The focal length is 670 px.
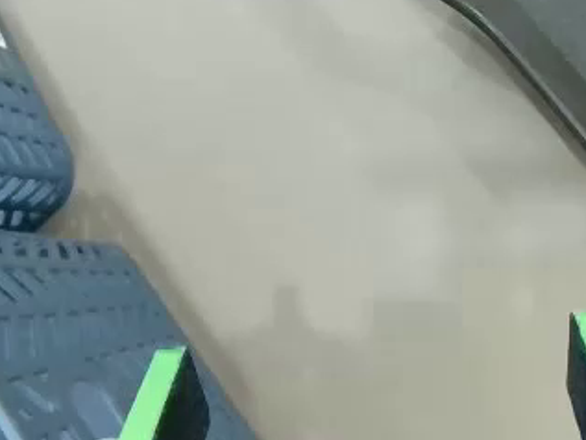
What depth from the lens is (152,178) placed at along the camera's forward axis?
0.27 m

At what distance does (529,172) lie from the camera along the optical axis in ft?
0.76

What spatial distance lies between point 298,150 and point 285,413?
0.337 ft

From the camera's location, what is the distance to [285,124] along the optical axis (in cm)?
25.8

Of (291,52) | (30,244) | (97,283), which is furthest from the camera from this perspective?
(291,52)

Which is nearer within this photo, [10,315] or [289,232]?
[10,315]

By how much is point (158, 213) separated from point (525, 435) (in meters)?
0.17

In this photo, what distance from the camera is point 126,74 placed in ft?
0.91

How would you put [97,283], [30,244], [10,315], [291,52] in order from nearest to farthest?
1. [10,315]
2. [30,244]
3. [97,283]
4. [291,52]

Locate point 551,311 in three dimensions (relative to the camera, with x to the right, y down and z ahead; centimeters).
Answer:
(9.3, 3.4, 23.0)

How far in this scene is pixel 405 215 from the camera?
9.64 inches

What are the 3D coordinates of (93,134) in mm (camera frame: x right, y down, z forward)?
(-87, -36, 282)

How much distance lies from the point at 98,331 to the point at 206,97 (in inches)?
4.20

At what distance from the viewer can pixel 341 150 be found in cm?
25.2

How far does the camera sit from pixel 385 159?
9.73 inches

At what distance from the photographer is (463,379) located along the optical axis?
0.24 meters

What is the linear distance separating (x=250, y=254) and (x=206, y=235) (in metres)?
0.02

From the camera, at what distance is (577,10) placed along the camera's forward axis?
22.3 centimetres

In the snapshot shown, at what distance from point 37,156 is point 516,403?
20.8 cm

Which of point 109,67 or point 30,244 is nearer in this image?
point 30,244

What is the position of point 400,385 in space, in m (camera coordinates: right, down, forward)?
(0.040, 0.062, 0.245)

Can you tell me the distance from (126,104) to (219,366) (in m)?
0.12

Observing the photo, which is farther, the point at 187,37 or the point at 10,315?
the point at 187,37
